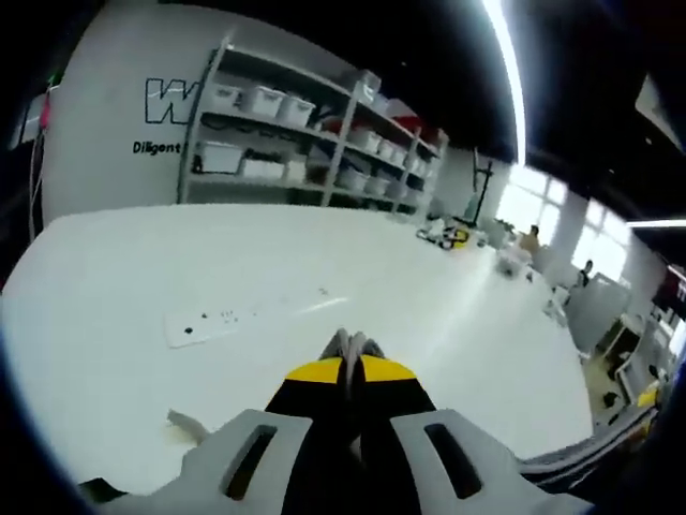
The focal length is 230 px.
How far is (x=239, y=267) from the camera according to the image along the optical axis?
1.237ft

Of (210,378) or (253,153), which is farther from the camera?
(253,153)

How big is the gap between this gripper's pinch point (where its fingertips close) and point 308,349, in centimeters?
15.0

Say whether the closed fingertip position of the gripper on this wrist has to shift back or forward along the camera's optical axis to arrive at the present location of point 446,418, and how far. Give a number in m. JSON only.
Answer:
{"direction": "back", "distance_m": 0.069}

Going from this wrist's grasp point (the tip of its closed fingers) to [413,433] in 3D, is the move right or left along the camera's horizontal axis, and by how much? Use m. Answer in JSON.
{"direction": "right", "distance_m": 0.023}

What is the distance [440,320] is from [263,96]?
198.7cm

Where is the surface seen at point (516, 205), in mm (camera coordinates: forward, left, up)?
(4263, -4077, 1229)

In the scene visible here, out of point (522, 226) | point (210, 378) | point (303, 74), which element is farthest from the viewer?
point (522, 226)

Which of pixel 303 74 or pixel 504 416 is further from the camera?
pixel 303 74

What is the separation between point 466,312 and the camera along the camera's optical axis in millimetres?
441

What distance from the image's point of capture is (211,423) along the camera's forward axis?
127 mm

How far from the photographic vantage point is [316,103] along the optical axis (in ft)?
7.998

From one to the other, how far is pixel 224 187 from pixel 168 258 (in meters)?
2.210

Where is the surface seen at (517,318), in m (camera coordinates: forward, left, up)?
(0.473, -0.463, -0.168)

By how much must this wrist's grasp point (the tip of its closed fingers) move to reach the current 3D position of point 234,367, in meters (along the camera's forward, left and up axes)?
(0.069, 0.114, -0.064)

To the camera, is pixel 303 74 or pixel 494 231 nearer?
pixel 303 74

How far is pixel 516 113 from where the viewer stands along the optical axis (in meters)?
1.979

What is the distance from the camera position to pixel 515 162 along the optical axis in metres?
4.098

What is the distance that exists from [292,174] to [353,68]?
1.985 meters

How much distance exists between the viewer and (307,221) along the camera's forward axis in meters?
0.769

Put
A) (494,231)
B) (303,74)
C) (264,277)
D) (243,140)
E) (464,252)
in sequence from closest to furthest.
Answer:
(264,277), (464,252), (303,74), (243,140), (494,231)

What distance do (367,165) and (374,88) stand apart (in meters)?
1.621

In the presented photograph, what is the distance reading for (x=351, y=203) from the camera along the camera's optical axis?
377.1 cm

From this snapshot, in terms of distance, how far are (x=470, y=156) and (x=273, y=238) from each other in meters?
6.054

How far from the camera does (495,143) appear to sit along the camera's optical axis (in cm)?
411.0

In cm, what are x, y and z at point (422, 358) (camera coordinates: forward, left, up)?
(28.2, -10.6, -14.3)

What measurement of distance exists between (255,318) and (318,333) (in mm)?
87
